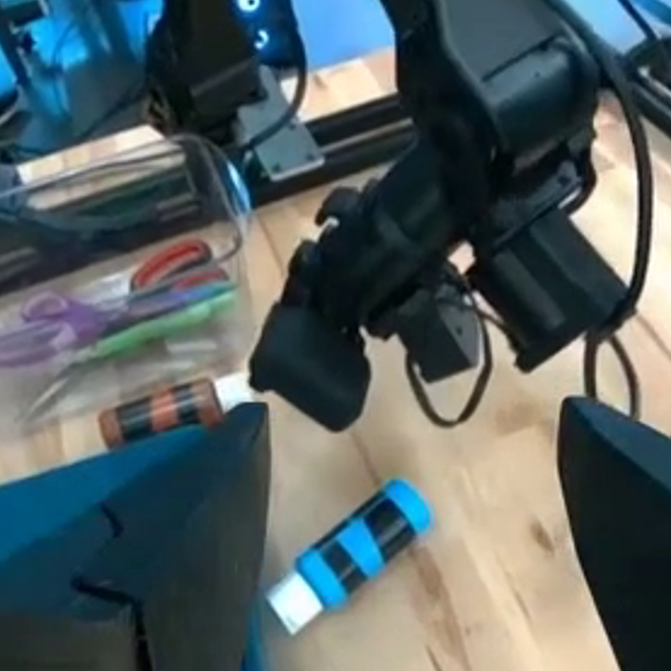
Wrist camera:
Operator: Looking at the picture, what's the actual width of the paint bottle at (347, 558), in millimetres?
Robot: Maybe 31 millimetres.
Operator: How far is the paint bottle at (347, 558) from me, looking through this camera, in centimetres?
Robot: It's roughly 42.2 centimetres from the lens.
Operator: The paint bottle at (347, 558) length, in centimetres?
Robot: It's about 10.1 centimetres long.
